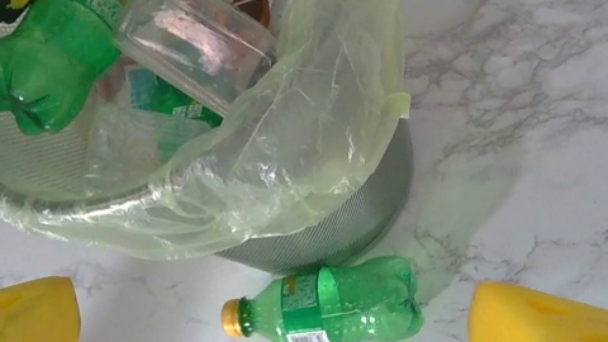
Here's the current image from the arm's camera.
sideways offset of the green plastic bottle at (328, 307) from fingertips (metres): right by 0.041
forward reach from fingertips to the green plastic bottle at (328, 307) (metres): 0.210
